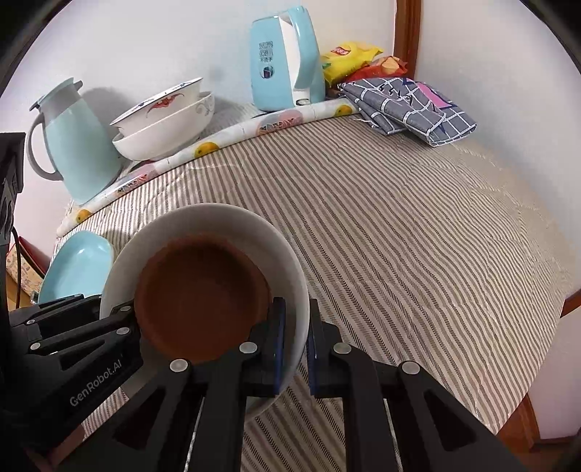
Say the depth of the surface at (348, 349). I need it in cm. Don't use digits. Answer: eight centimetres
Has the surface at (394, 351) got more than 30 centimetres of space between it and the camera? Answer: no
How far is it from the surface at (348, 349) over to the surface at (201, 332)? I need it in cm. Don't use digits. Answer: eight centimetres
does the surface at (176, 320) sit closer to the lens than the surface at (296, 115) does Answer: yes
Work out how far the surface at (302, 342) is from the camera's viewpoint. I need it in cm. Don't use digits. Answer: nine centimetres
